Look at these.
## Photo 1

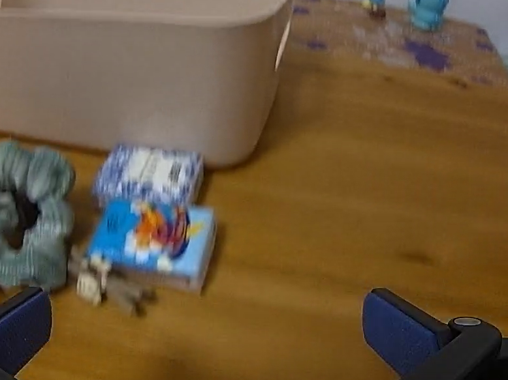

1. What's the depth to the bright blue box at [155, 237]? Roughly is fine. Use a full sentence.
The image puts the bright blue box at [155, 237] at a depth of 11 inches.
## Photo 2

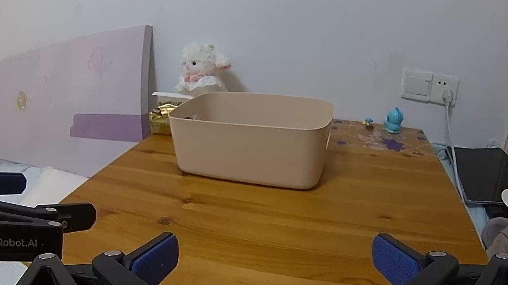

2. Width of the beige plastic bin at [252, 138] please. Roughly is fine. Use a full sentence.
The physical width of the beige plastic bin at [252, 138] comes out to 11 inches.
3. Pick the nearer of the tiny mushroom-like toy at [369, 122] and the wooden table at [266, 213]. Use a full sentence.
Between the tiny mushroom-like toy at [369, 122] and the wooden table at [266, 213], the one that comes first in depth is the wooden table.
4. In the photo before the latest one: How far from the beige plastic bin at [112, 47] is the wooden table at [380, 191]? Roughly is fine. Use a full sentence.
distance from the wooden table at [380, 191] to the beige plastic bin at [112, 47] is roughly 8 inches
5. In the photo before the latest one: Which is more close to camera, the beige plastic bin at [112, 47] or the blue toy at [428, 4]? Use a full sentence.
From the camera's viewpoint, the closer of the beige plastic bin at [112, 47] and the blue toy at [428, 4] is the beige plastic bin.
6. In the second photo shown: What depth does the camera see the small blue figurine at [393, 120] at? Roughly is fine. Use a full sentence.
The distance from the camera to the small blue figurine at [393, 120] comes out to 31 inches.
